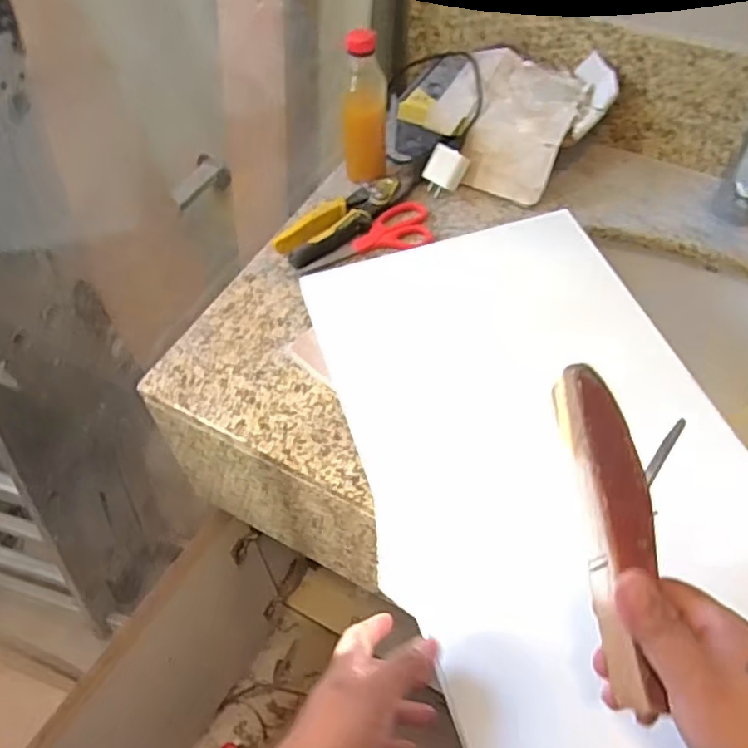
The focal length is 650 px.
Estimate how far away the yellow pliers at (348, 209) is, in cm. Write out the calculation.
Opposite edges: (278, 252), (419, 164)
Real size parallel to the image plane ~ 19.4 cm
Apparent size = sqrt((419 - 278)**2 + (252 - 164)**2) = 166 px
Distance from the camera = focal length * real size / apparent size = 650 * 19.4 / 166 = 76.0 cm
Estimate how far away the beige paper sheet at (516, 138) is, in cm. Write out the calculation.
Opposite edges: (542, 65), (492, 195)
Real size parallel to the image plane ~ 16.9 cm
Apparent size = sqrt((542 - 492)**2 + (195 - 65)**2) = 139 px
Distance from the camera = focal length * real size / apparent size = 650 * 16.9 / 139 = 79.0 cm
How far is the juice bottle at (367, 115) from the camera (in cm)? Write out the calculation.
Opposite edges: (366, 27), (362, 184)
Real size parallel to the image plane ~ 17.8 cm
Apparent size = sqrt((366 - 362)**2 + (184 - 27)**2) = 157 px
Distance from the camera = focal length * real size / apparent size = 650 * 17.8 / 157 = 73.7 cm
